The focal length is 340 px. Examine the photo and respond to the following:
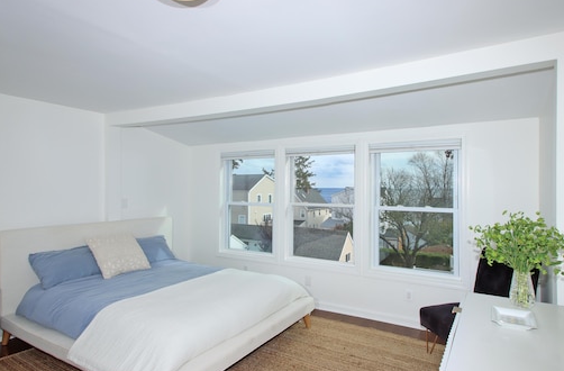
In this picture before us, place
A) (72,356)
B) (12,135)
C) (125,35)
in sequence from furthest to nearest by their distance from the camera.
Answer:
1. (12,135)
2. (72,356)
3. (125,35)

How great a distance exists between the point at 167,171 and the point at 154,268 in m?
1.60

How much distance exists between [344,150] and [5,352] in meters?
3.79

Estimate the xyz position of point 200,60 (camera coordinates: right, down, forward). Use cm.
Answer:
(-56, -87, 237)

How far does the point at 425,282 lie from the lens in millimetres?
3434

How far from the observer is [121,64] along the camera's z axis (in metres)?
2.49

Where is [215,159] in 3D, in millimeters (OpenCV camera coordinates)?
(-968, -385, 4990)

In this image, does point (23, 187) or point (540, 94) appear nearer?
point (540, 94)

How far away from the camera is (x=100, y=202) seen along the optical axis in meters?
4.14

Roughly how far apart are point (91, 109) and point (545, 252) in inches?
170

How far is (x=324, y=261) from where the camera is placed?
4.17 metres

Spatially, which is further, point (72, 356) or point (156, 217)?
point (156, 217)

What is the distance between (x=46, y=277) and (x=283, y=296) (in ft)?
6.97

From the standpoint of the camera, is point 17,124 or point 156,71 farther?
point 17,124

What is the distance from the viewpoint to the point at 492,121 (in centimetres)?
314

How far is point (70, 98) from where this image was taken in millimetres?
3437

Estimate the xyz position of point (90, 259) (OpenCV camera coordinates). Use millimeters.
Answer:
(-1913, 739, 3465)

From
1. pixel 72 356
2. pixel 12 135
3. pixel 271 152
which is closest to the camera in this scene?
pixel 72 356

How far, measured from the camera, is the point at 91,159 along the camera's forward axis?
4.05m

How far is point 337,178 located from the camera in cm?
418

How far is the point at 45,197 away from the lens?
12.0 feet

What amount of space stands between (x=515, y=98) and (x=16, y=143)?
4.57 metres

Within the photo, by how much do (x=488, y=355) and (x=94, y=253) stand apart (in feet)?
11.2
